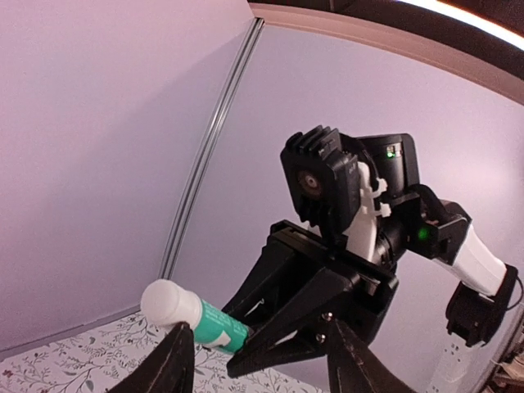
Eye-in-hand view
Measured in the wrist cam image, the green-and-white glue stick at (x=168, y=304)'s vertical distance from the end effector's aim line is 1.4 centimetres up.
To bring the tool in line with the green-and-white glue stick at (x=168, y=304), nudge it left.
